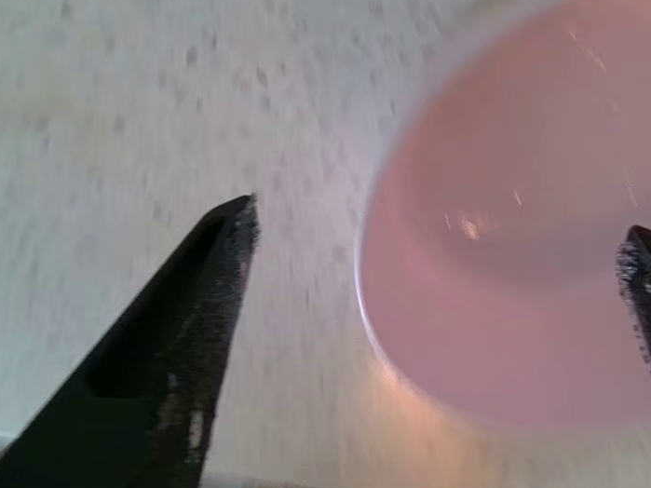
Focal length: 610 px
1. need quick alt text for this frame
Dark gripper fingers over a pink bowl on a pale speckled surface.
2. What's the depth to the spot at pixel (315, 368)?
22.2 cm
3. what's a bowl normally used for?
It's normally used for holding or serving food.
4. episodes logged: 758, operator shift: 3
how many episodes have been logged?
758 episodes have been logged.
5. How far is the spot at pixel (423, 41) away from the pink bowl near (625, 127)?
5.8 cm
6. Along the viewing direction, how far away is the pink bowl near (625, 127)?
15.4 cm
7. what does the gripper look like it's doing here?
reaching for a bowl or dish
